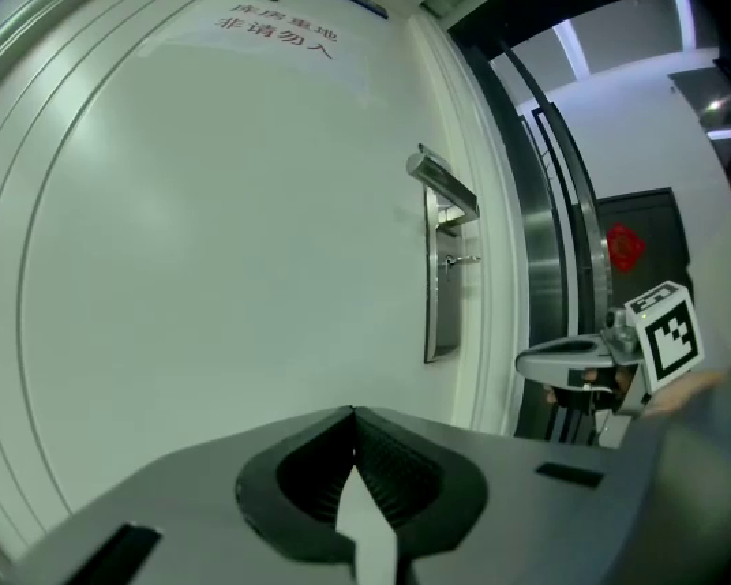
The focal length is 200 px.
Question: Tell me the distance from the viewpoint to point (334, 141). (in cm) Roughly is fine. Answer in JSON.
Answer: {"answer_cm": 21}

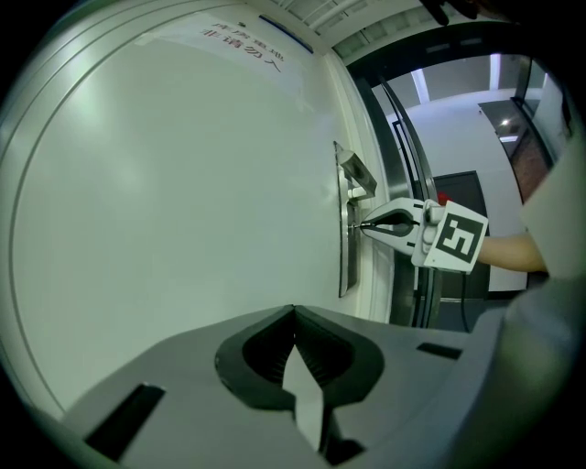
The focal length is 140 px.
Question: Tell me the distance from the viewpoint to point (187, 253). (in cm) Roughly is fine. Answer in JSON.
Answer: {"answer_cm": 10}

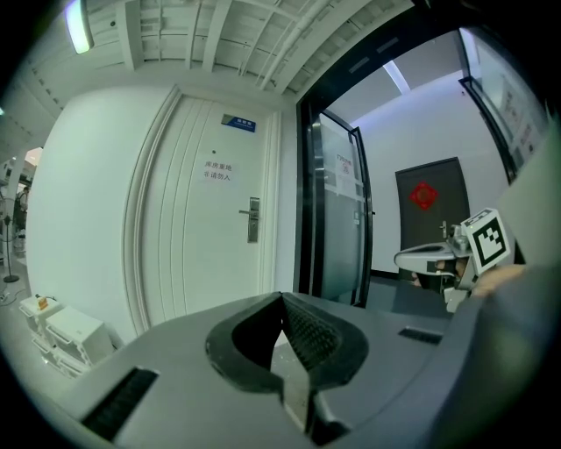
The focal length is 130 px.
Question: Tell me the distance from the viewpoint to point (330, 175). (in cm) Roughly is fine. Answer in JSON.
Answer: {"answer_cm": 116}

